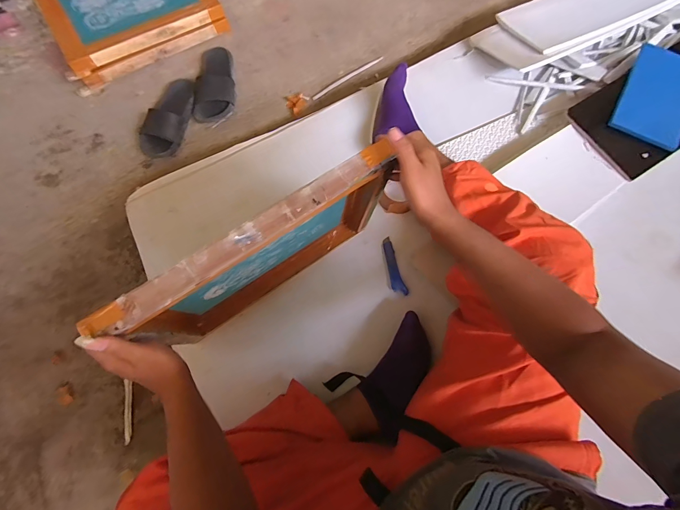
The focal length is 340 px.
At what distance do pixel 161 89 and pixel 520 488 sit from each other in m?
1.203

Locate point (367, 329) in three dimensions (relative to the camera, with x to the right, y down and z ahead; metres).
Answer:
(0.059, 0.162, 0.735)

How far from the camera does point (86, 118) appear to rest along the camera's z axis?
961 mm

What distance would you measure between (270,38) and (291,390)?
1.062 metres

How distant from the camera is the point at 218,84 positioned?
972 millimetres

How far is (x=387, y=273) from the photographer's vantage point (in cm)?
75.7

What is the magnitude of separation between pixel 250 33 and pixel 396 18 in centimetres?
48.5

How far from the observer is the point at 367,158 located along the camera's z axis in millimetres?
473

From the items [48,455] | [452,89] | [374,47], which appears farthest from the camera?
[374,47]

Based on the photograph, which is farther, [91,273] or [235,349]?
[91,273]

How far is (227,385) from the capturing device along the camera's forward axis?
67.5 centimetres

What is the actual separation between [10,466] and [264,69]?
1.141m

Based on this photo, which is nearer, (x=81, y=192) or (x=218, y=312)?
(x=218, y=312)

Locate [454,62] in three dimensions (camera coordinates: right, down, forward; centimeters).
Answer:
(31.5, -53.1, 93.7)

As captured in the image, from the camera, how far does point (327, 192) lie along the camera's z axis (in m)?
0.456

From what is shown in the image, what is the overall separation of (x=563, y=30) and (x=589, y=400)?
3.662 ft

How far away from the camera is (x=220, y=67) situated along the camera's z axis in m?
0.980

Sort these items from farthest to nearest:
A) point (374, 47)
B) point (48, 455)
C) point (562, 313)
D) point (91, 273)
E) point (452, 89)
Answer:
1. point (374, 47)
2. point (452, 89)
3. point (91, 273)
4. point (48, 455)
5. point (562, 313)

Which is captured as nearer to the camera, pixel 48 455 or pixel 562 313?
pixel 562 313

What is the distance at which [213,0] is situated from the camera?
103.7cm

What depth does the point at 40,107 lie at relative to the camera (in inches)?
38.24

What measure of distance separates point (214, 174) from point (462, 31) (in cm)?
89.5

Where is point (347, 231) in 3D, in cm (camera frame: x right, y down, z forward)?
(1.8, -5.3, 77.2)
